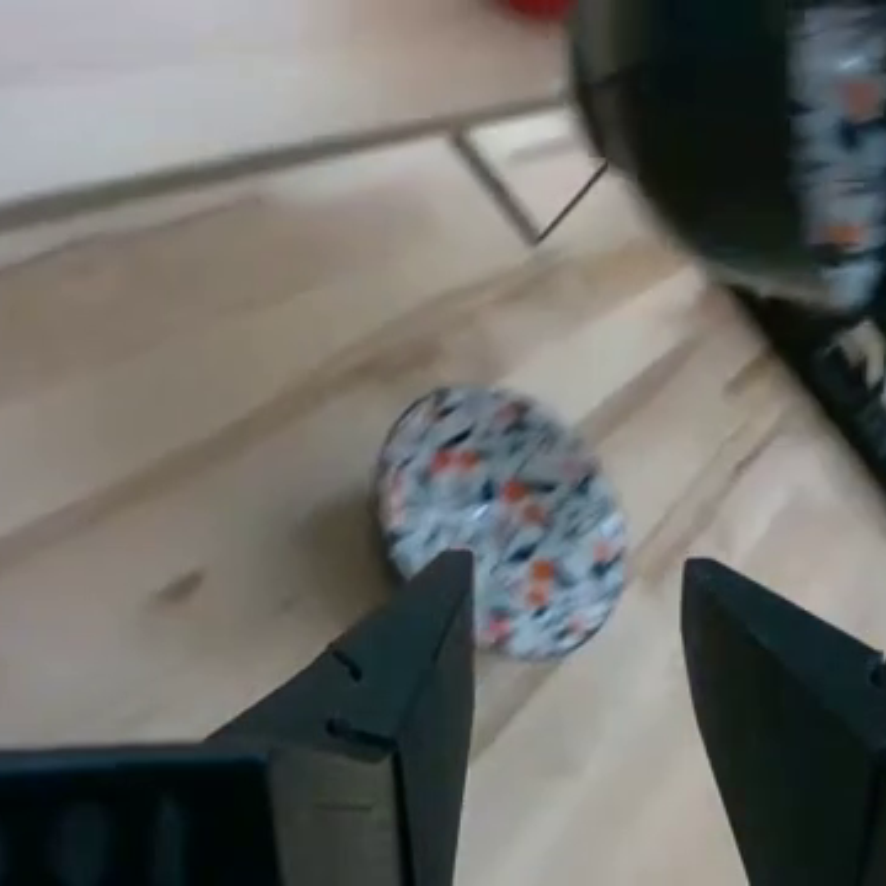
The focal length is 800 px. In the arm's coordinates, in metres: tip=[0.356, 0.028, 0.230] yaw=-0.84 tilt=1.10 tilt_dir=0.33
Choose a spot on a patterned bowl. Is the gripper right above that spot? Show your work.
Patterned bowl: pixel (495, 490)
Spot straight below the gripper: (126, 830)
Error right in the image ≈ 0.119 m
Error up in the image ≈ 0.157 m
Image right, in the arm's axes = (cos(yaw), sin(yaw)) = (cos(-0.84), sin(-0.84)) = (0.667, -0.745)
Image up, in the arm's axes = (-sin(yaw), cos(yaw)) = (0.745, 0.667)
Move = error right × image right + error up × image up = 0.119 × (0.667, -0.745) + 0.157 × (0.745, 0.667) = (0.196, 0.016) m
New position = tip + move = (0.356, 0.028) + (0.196, 0.016) = (0.552, 0.044) m
Distance to move = √(0.196² + 0.016²) = 0.197 m
Lined up (within 0.02 m)? 0.197 ≥ 0.02, so no
